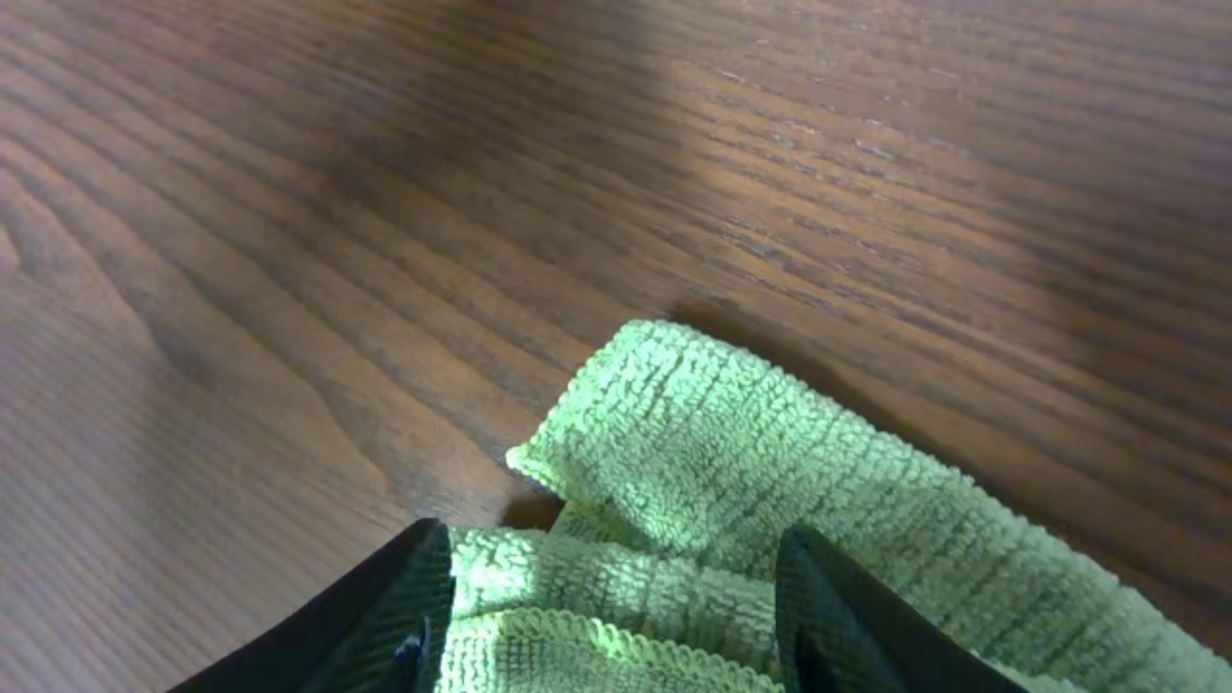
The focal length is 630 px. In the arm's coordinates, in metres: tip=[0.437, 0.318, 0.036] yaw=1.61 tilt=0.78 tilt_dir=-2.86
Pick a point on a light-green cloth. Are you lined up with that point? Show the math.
Light-green cloth: pixel (690, 449)
Spot straight below the gripper: (629, 570)
Error right in the picture ~ 0.011 m
Error up in the picture ~ 0.021 m
Picture right, in the arm's axes = (cos(yaw), sin(yaw)) = (cos(1.61), sin(1.61)) = (-0.039, 0.999)
Picture up, in the arm's axes = (-sin(yaw), cos(yaw)) = (-0.999, -0.039)
Move = error right * picture right + error up * picture up = 0.011 * (-0.039, 0.999) + 0.021 * (-0.999, -0.039) = (-0.021, 0.010) m
New position = tip + move = (0.437, 0.318) + (-0.021, 0.010) = (0.416, 0.328) m
Distance to move = sqrt((-0.021)**2 + 0.010**2) = 0.023 m
Lined up (within 0.02 m)? 0.023 >= 0.02, so no
